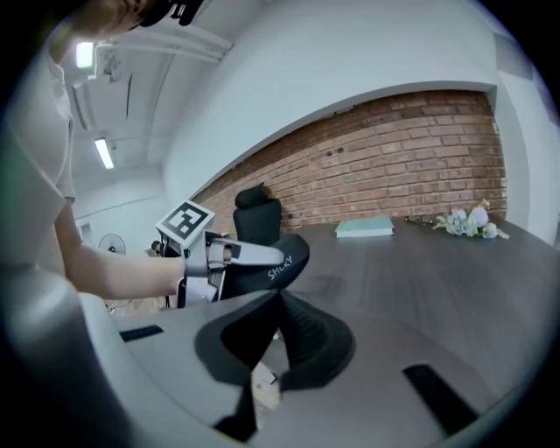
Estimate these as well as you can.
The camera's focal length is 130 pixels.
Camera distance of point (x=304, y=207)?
92.7 centimetres
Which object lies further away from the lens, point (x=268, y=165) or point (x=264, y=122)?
point (x=268, y=165)
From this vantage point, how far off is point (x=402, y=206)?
56.8 centimetres
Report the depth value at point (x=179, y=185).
207.2 centimetres
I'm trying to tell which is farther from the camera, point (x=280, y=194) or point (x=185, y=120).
point (x=185, y=120)
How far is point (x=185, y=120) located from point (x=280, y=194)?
211.8 centimetres
